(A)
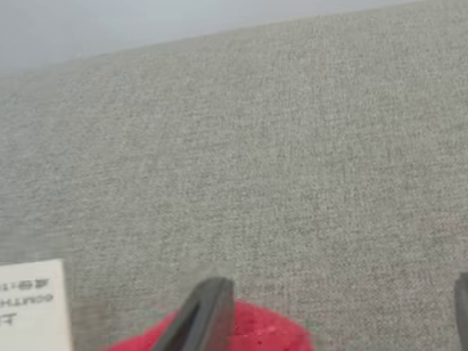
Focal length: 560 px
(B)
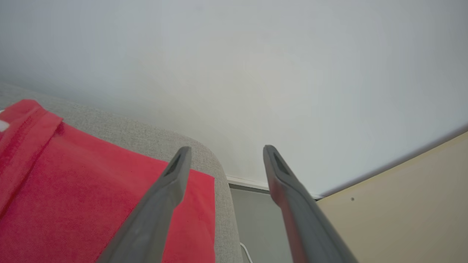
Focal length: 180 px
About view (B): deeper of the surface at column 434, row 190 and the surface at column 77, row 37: the surface at column 434, row 190
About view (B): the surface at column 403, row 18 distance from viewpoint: 30.3 centimeters
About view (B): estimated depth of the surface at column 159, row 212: 6.7 centimeters
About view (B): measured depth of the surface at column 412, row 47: 34.2 centimeters
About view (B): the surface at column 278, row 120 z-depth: 40.6 centimeters
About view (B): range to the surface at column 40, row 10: 21.6 centimeters
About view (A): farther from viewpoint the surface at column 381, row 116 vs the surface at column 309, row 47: the surface at column 309, row 47
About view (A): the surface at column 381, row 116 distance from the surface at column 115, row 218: 9.8 centimeters
